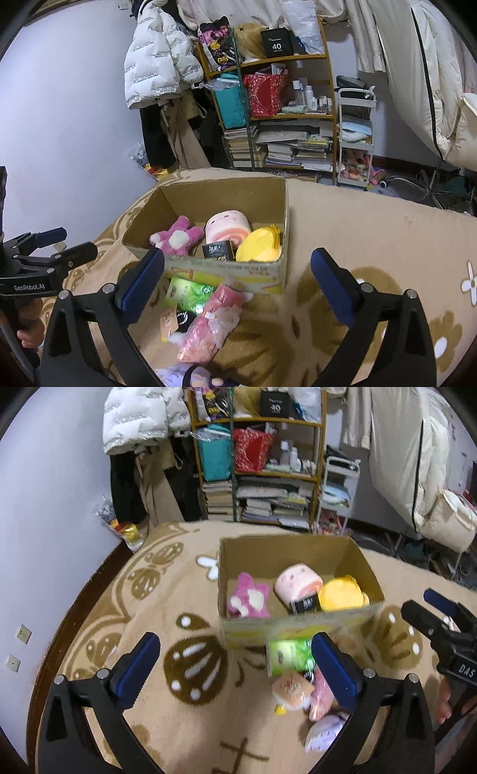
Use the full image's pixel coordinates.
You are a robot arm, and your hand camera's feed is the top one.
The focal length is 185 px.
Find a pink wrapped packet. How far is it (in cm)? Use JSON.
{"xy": [206, 330], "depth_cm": 19.1}
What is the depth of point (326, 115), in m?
0.79
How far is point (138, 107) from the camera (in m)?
0.77
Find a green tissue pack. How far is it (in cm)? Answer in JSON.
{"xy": [191, 293], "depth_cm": 24.4}
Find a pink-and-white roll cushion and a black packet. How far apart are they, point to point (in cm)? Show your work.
Pink-and-white roll cushion: at (228, 228), depth ~ 28.9 cm
Black packet: at (217, 251), depth ~ 27.1 cm
Offset in the image plane ~ 3.8 cm
Depth offset = 28.9 - 27.1 = 1.8 cm
Distance = sqrt(offset in the image plane**2 + depth offset**2) = sqrt(3.8**2 + 1.8**2) = 4.2 cm
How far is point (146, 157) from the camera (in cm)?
112.8
